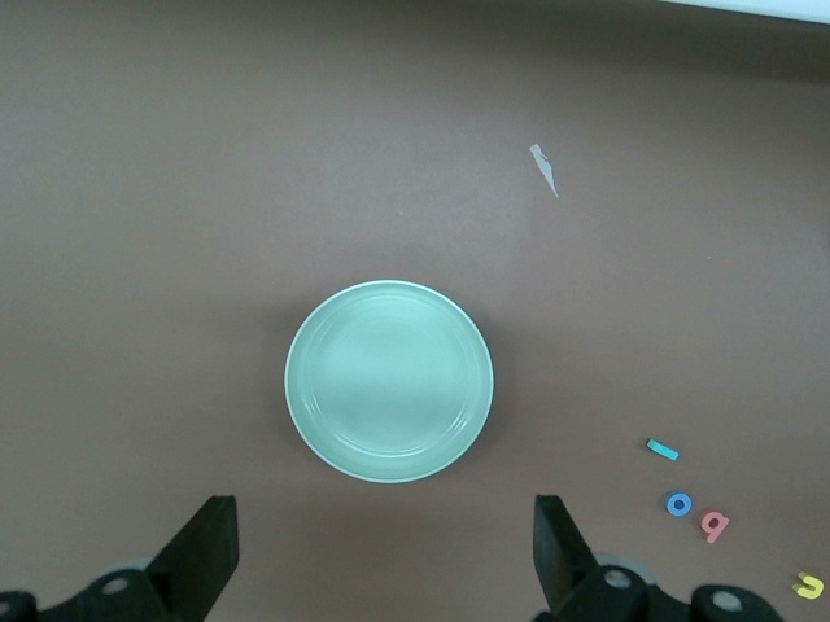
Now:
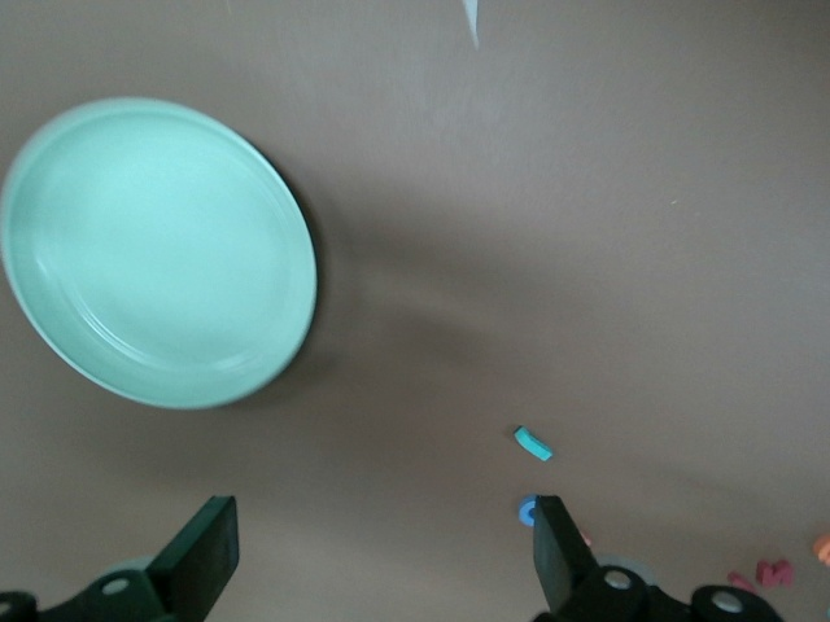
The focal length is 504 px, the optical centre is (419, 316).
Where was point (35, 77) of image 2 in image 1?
[289, 283]
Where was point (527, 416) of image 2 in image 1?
[652, 430]
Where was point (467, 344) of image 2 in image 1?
[597, 386]
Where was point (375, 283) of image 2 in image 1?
[525, 359]
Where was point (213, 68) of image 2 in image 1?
[397, 250]
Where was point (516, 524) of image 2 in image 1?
[668, 515]
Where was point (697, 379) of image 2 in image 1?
[766, 371]
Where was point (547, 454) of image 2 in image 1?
[675, 454]
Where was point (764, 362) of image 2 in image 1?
[810, 347]
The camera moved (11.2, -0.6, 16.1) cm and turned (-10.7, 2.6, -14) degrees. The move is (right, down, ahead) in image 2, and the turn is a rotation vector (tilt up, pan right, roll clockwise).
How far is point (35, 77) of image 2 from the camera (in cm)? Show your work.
Same point in image 1: (289, 283)
Lens distortion: small
Corrected for the turn = (289, 283) rotated by (10.7, -2.6, 14) degrees = (284, 151)
Disparity in x = 284 − 35 = 249 px
Pixels from centre = 284 − 419 = -135 px
Depth = (focal length × move right − pixels from centre × move ahead) ÷ disparity = (504 × 11.2 − (-135) × 16.1) ÷ 249 = (5644.8 − (-2173.5)) ÷ 249 = 7818.3 ÷ 249 = 31.4 cm
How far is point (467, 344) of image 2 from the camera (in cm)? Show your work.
Same point in image 1: (597, 386)
Lens distortion: small
Corrected for the turn = (597, 386) rotated by (10.7, -2.6, 14) degrees = (559, 329)
Disparity in x = 559 − 467 = 92 px
Pixels from centre = 559 − 419 = 140 px
Depth = (focal length × move right − pixels from centre × move ahead) ÷ disparity = (504 × 11.2 − 140 × 16.1) ÷ 92 = (5644.8 − 2254) ÷ 92 = 3390.8 ÷ 92 = 36.9 cm
